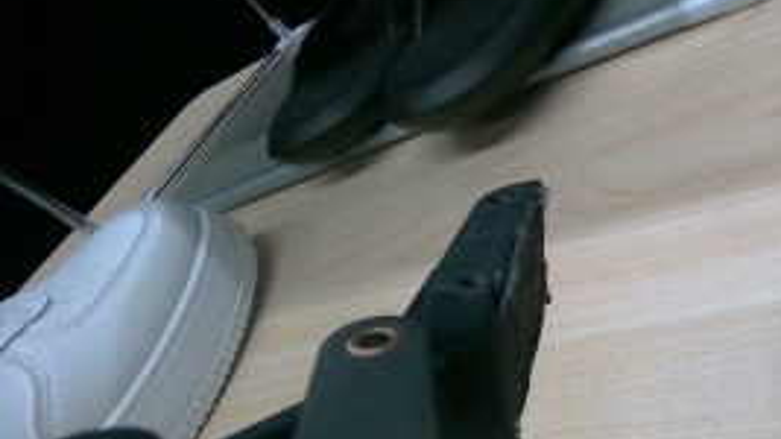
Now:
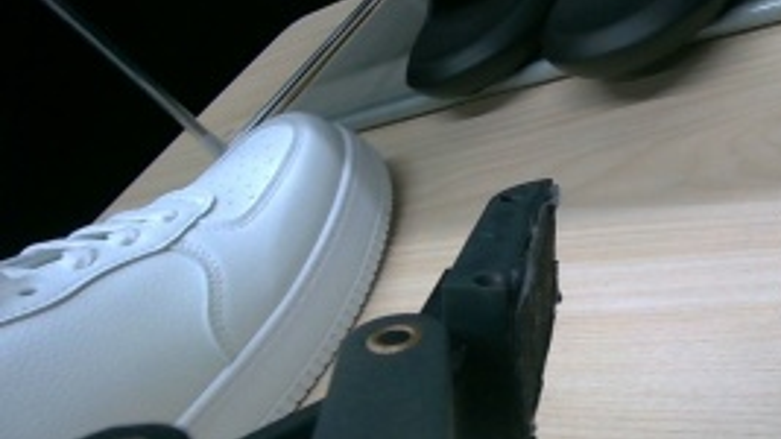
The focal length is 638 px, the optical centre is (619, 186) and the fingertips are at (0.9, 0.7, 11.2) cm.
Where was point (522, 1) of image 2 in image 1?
[373, 61]
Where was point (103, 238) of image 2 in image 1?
out of view
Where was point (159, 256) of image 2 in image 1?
out of view
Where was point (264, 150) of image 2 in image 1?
[112, 242]
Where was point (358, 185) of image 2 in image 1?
[215, 266]
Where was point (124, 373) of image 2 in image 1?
out of view
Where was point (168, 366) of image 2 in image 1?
out of view
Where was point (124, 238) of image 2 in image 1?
out of view
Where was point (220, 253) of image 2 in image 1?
[51, 356]
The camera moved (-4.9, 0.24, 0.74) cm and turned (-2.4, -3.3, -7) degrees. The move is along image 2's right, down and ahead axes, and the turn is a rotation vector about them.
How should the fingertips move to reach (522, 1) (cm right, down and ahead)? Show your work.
Match in image 1: (373, 61)
Lens distortion: small
Corrected for the turn = (373, 61) rotated by (2.4, 3.3, 7) degrees = (430, 9)
Disparity in x = 430 - 522 = -92 px
Pixels from centre = 430 - 619 = -189 px
Depth = (focal length × move right - pixels from centre × move ahead) / disparity = (638 × (-4.9) - (-189) × 0.74) / (-92) = (-3126.2 - (-139.86)) / (-92) = -2986.34 / (-92) = 32.5 cm
Right of the camera = (x - centre x) × depth / focal length = (522 - 619) × 32.5 / 638 = -4.9 cm
Down from the camera = (y - centre y) × depth / focal length = (1 - 186) × 32.5 / 638 = -9.4 cm
Offset = (right, down, depth) - fingertips = (-4.9, -9.4, 32.5) - (0.9, 0.7, 11.2) = (-5.8, -10.1, 21.3) cm
Between the fingers? no
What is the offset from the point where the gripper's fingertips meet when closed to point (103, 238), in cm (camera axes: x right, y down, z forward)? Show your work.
Match in image 1: out of view, so can't triangulate
Estimated depth ≈ 23.4 cm
Right of the camera ≈ -19.1 cm
Down from the camera ≈ 1.9 cm
Offset = (right, down, depth) - fingertips = (-19.1, 1.9, 23.4) - (0.9, 0.7, 11.2) = (-20.0, 1.2, 12.2) cm
Between the fingers? no
